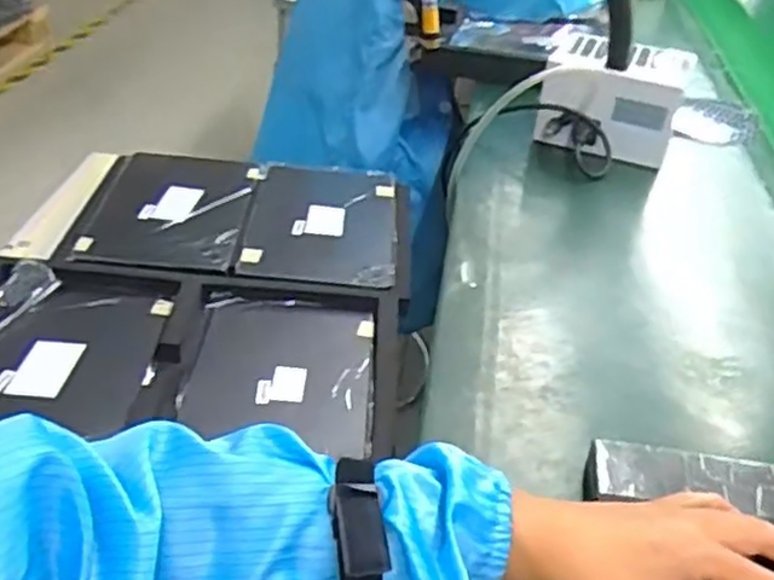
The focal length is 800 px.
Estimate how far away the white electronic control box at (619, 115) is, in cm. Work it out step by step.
Endpoints: (538, 100), (671, 132)
Physical span ≈ 16.2 cm
Apparent span = √((671 - 538)² + (132 - 100)²) = 137 px
Depth = focal length × physical span / apparent span = 800 × 16.2 / 137 = 94.6 cm
